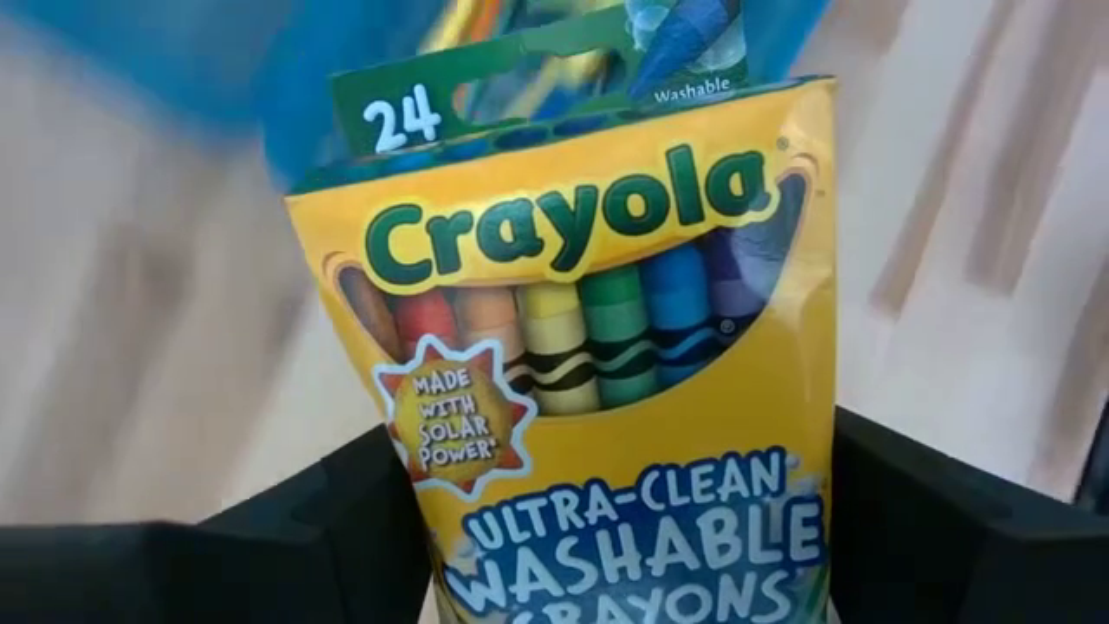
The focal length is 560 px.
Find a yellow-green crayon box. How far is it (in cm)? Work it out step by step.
Location: (598, 378)
Opposite edges: (339, 331), (834, 335)
Size in pixels = √((834 − 339)² + (335 − 331)²) = 495 px
Actual size ≈ 6.6 cm
Distance from the camera = focal length × actual size / size in pixels = 560 × 6.6 / 495 = 7.5 cm
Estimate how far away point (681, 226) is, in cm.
6.8
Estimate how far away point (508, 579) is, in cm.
7.8
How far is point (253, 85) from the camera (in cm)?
21.3
